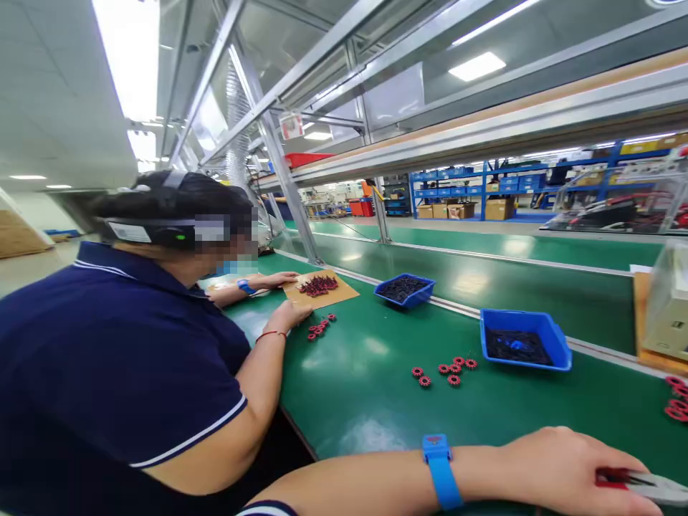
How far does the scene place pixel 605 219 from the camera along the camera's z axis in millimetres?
1291

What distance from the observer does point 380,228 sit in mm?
1252

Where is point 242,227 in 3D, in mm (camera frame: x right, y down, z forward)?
(-178, -72, 465)

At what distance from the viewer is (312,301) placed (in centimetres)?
70.3

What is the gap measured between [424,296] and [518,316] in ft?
0.81

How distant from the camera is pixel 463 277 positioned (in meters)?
1.36

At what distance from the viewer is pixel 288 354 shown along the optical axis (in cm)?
49.3

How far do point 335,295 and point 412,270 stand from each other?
0.80m

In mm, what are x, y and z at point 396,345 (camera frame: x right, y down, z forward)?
(104, 227, 424)

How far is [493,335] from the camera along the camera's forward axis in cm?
38.8

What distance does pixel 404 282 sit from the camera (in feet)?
1.97

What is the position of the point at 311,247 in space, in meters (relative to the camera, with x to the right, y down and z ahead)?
(-0.129, -0.061, 1.039)

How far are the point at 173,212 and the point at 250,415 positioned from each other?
1.190ft

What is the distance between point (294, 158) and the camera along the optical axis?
2.876 ft

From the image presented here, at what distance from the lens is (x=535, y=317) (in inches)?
13.57
